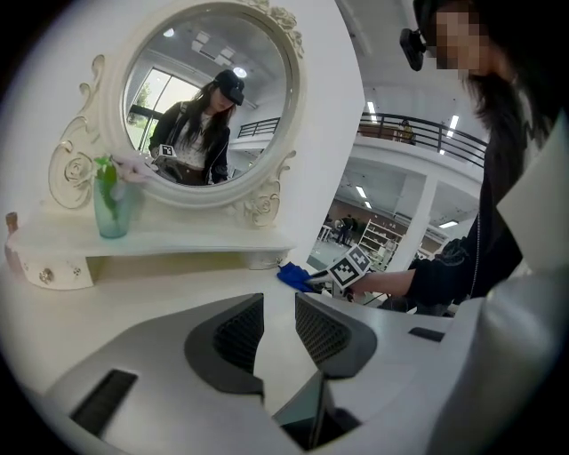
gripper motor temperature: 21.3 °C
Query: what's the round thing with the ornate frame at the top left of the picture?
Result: a mirror
Query: Report the depth value at point (220, 272). I need it in mm. Digits only.
Result: 333
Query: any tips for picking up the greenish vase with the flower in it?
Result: grip gently and keep it upright
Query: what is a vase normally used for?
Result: it's for holding and displaying flowers.
Query: What's the camera's distance to the cloth seen at (292, 276)? I need it in mm. Digits only.
Result: 417
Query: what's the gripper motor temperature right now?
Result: 21.3 °C
